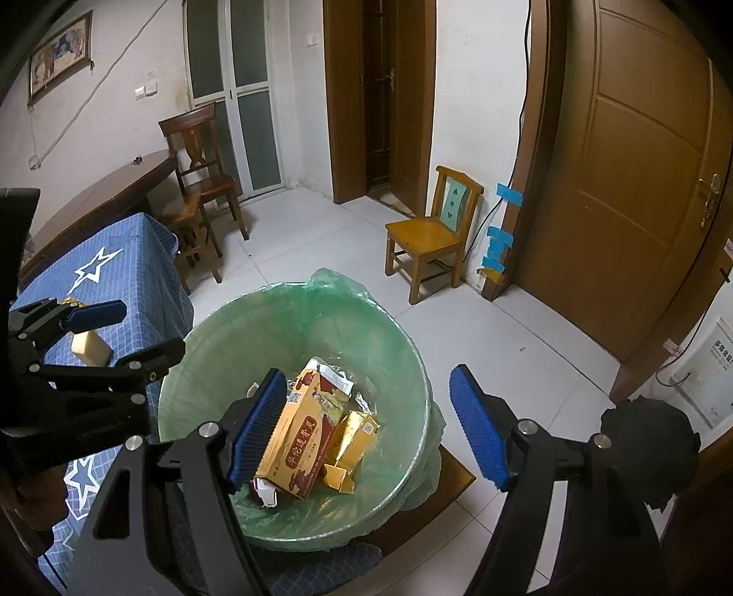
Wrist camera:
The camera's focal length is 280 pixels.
[request] Would you say the small gold box at (355, 436) sits under 600 millimetres away from the camera? Answer yes or no.
[reply] Yes
[request] Would you say the green liner at (229, 339) sits under 600 millimetres away from the camera? Answer yes or no.
[reply] Yes
[request] Would you say the long orange box at (303, 440) sits under 140 millimetres away from the camera? Answer yes or no.
[reply] No
[request] Would you say the surface at (408, 260) sits under 2300 millimetres away from the camera? Answer yes or no.
[reply] Yes
